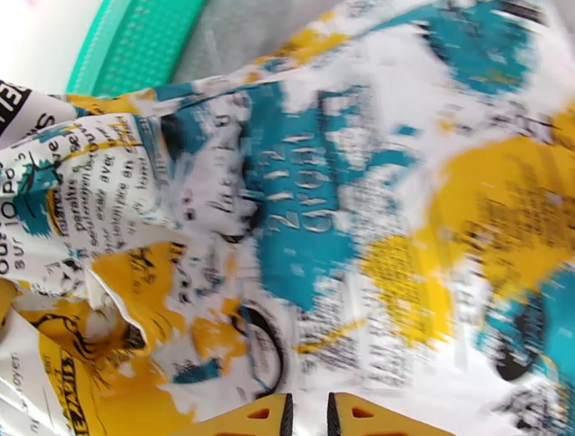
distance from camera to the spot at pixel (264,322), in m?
0.244 m
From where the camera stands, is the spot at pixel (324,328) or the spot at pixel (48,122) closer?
the spot at pixel (48,122)
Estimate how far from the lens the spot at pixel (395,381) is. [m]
0.176 m
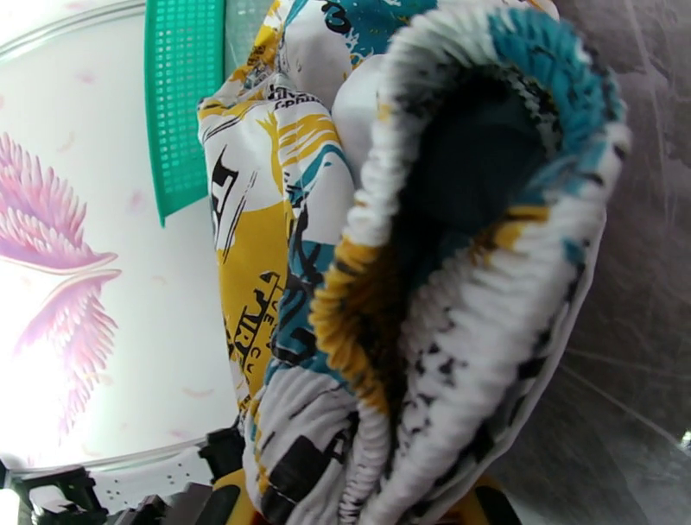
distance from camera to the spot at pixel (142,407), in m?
0.734 m
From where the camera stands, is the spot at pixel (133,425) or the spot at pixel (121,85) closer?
the spot at pixel (121,85)
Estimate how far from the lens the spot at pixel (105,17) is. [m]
0.423 m
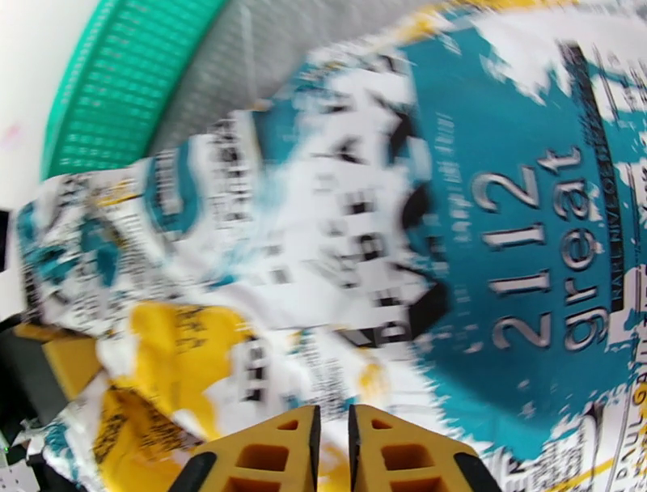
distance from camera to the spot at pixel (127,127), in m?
0.242 m
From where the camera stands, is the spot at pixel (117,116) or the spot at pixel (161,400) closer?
the spot at pixel (161,400)
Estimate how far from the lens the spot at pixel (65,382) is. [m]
0.125 m
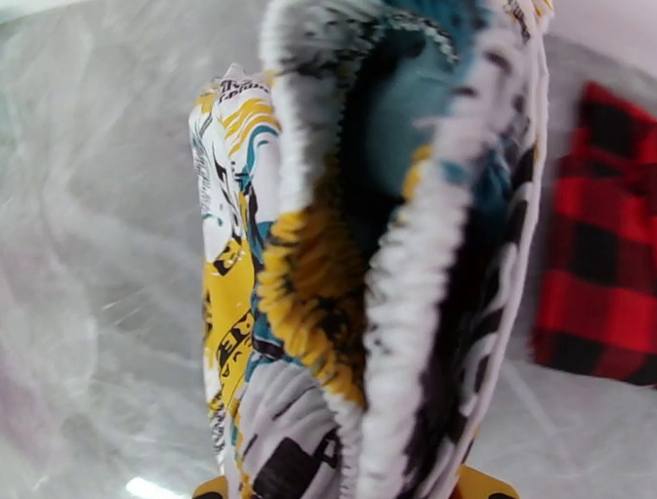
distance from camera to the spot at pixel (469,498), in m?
0.058 m
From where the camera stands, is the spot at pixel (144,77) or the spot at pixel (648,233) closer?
the spot at pixel (648,233)
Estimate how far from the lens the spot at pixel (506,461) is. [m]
0.246 m
